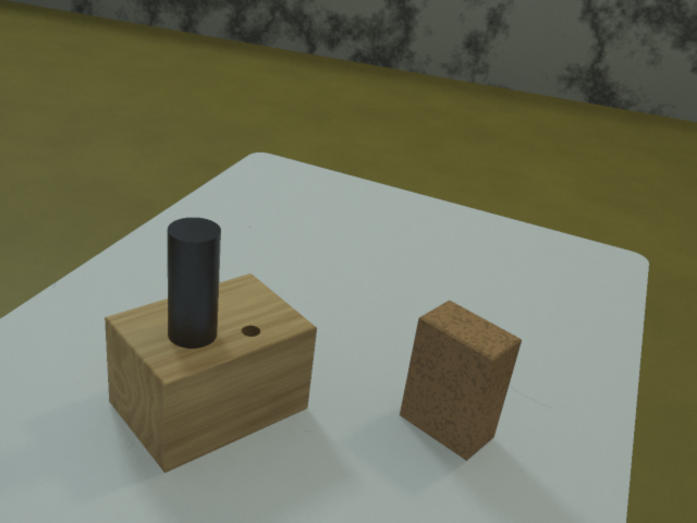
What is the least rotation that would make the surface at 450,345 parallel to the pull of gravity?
0°.
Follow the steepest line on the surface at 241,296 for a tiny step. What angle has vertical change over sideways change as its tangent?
0°.
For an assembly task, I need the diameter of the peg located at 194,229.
0.7 inches.
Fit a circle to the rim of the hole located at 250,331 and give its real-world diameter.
0.3 inches.
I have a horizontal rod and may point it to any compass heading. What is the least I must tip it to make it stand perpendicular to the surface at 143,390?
0°.
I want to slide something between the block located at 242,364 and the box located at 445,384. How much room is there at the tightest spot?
1.5 inches.
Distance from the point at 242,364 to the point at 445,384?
3.2 inches.
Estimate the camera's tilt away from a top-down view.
60°.
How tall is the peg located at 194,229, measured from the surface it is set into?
1.8 inches.
